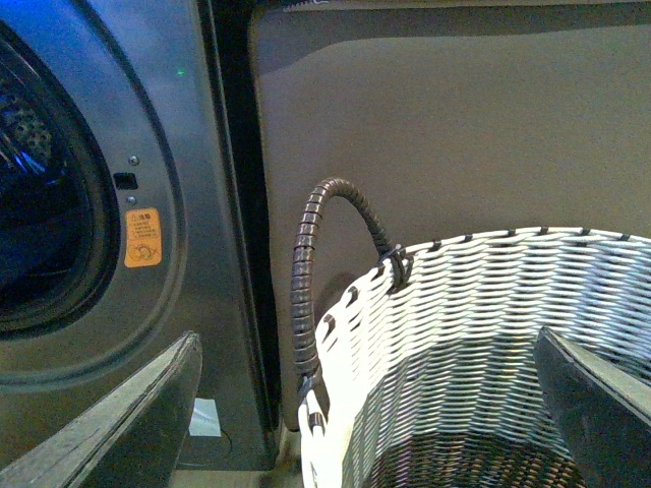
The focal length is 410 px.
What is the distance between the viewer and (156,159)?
0.349 m

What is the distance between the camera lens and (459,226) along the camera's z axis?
0.382m

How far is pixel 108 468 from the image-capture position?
6.3 cm

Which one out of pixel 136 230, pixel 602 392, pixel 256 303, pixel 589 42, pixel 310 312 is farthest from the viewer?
pixel 256 303

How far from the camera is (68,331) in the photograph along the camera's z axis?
0.457 metres

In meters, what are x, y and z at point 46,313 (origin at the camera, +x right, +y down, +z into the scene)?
(-0.314, 0.073, 0.451)

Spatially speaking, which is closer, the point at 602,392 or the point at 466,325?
the point at 602,392

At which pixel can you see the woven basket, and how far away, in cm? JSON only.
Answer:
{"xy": [478, 304], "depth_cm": 38.7}

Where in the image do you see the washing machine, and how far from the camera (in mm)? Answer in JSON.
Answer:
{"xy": [204, 154], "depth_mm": 344}

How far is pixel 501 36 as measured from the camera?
30.3 centimetres

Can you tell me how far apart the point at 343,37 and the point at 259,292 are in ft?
0.885

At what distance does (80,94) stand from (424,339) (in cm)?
36.5

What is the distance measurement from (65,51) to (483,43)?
31.7 cm

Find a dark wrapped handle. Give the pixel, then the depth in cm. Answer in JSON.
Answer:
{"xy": [306, 263], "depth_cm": 20.2}

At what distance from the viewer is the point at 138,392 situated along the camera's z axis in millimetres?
74

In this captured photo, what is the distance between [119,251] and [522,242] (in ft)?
1.268

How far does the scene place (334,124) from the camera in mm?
342

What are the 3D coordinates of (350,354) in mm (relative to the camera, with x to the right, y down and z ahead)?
(17, 74, 286)

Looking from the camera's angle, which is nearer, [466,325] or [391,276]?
[391,276]

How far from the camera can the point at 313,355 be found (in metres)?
0.207
